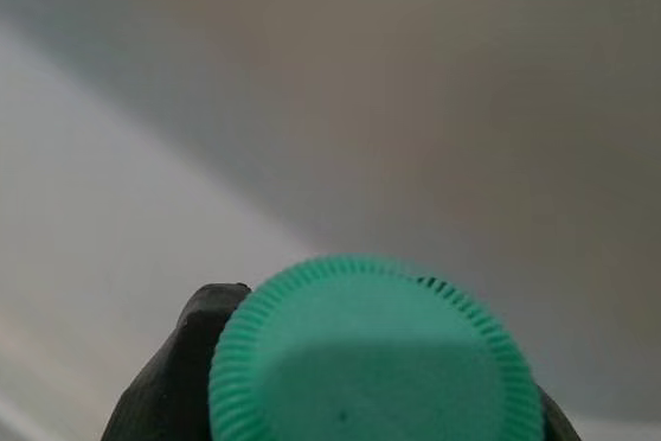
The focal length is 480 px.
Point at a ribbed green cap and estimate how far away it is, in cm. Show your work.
Location: (378, 414)
Edges: (210, 406), (540, 406)
Apparent size = 540 - 210 = 330 px
Physical size ≈ 4.2 cm
Distance = focal length · physical size / apparent size = 480 · 4.2 / 330 = 6.1 cm
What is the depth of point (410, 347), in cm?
6.0
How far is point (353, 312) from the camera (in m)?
0.06
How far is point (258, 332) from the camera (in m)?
0.06
